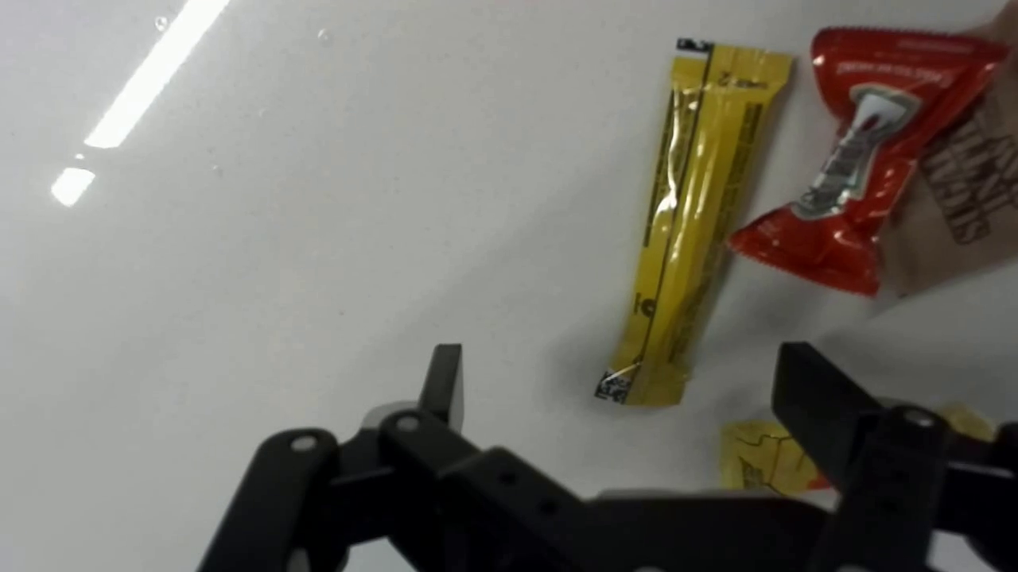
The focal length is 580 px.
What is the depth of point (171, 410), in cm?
24.2
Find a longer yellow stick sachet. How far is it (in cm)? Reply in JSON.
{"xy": [729, 78], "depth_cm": 15.1}
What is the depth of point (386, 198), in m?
0.188
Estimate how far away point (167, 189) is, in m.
0.202
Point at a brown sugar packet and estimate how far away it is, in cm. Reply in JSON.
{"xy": [949, 235], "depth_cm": 15.3}
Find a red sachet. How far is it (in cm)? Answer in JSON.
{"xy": [899, 78], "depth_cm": 13.4}
